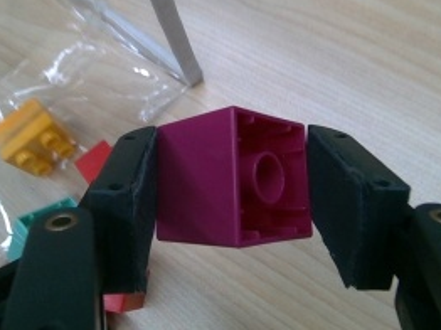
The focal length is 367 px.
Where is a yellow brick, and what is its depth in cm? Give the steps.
Position in the image: (29, 135)
Edges: (10, 115), (55, 170)
Size in pixels = sqrt((55 - 10)^2 + (170 - 115)^2) = 71 px
True size ≈ 3.9 cm
Depth = focal length * true size / size in pixels = 367 * 3.9 / 71 = 20.2 cm
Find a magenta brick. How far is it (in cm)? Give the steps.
Position in the image: (233, 177)
Edges: (234, 107), (234, 246)
Size in pixels = 246 - 107 = 139 px
True size ≈ 3.3 cm
Depth = focal length * true size / size in pixels = 367 * 3.3 / 139 = 8.7 cm
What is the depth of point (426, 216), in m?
0.07
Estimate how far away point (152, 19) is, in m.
0.25
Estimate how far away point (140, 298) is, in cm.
17.4
